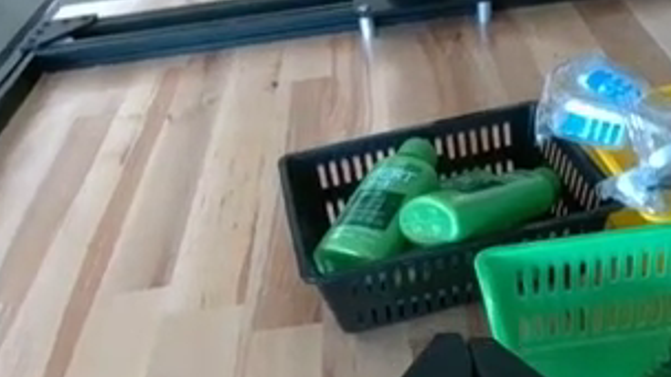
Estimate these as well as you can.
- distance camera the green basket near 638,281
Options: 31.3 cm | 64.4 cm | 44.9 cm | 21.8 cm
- 31.3 cm
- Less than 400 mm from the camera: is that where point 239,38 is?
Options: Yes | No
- No
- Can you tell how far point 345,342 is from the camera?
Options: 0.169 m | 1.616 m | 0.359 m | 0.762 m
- 0.359 m
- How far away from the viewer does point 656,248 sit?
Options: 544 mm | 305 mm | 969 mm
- 305 mm
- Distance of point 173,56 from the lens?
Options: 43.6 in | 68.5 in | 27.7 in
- 27.7 in
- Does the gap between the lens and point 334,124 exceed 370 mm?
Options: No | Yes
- Yes
